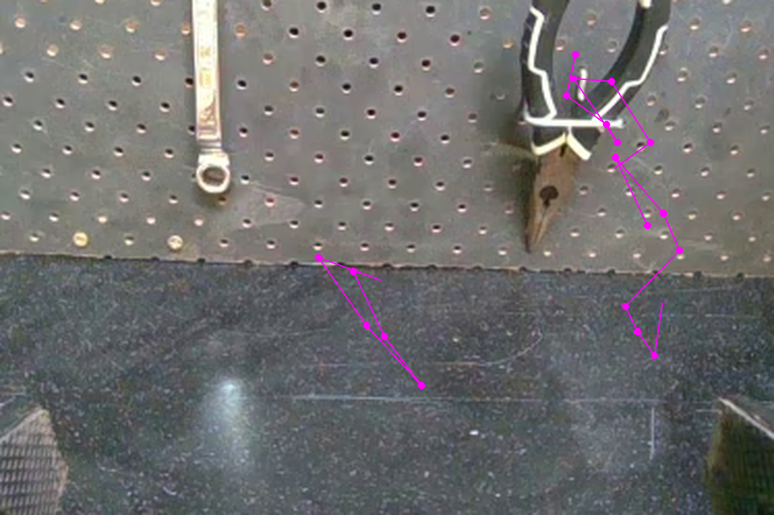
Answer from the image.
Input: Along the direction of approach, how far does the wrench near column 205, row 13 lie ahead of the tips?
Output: 24.8 cm
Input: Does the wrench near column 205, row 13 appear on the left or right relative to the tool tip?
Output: left
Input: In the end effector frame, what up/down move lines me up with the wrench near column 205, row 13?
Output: 1.1 cm up
